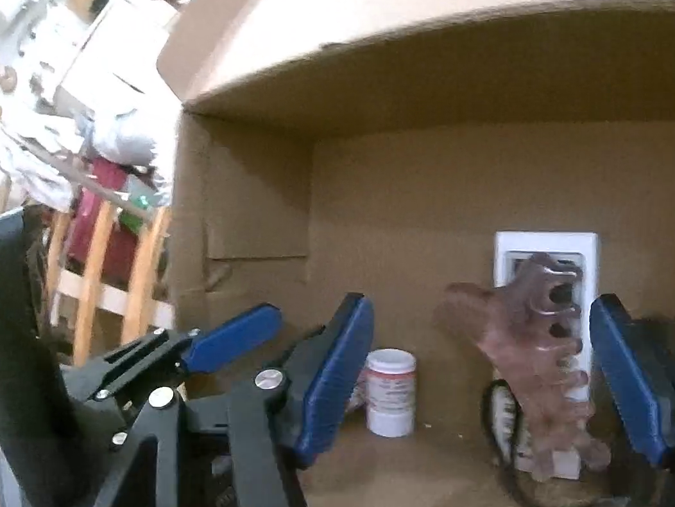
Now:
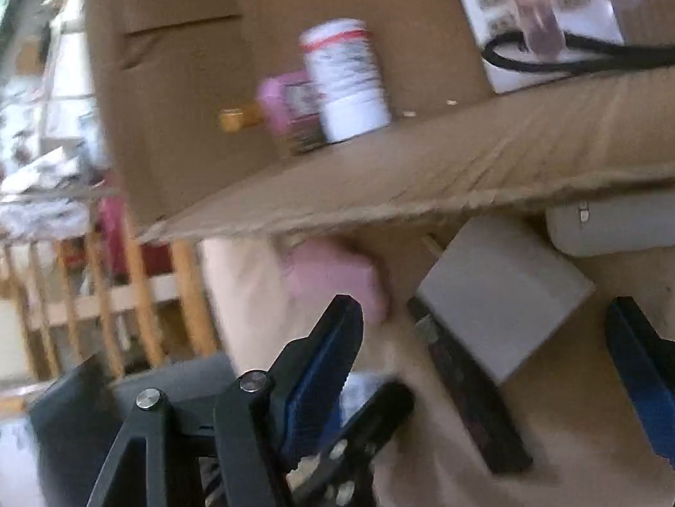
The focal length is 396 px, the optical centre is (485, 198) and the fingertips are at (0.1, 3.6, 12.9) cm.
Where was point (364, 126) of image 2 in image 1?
[394, 433]
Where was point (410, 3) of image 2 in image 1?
[453, 366]
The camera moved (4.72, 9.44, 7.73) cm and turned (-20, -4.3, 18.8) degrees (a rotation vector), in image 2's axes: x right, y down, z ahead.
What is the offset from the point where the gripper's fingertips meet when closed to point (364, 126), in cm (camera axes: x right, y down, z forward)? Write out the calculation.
In image 1: (394, 433)
Lens distortion: too large to triangulate
Estimated depth ≈ 15.0 cm
Right of the camera ≈ -4.8 cm
Down from the camera ≈ -2.9 cm
Offset = (right, down, depth) - fingertips = (-4.8, -2.9, 15.0) - (0.1, 3.6, 12.9) = (-4.9, -6.5, 2.1) cm
Is that point where the fingertips would close? no
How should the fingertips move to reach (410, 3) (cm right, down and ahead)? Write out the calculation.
In image 1: (453, 366)
Lens distortion: too large to triangulate
Estimated depth ≈ 14.3 cm
Right of the camera ≈ -3.0 cm
Down from the camera ≈ -7.8 cm
Offset = (right, down, depth) - fingertips = (-3.0, -7.8, 14.3) - (0.1, 3.6, 12.9) = (-3.1, -11.4, 1.4) cm
Is that point where the fingertips would close? no
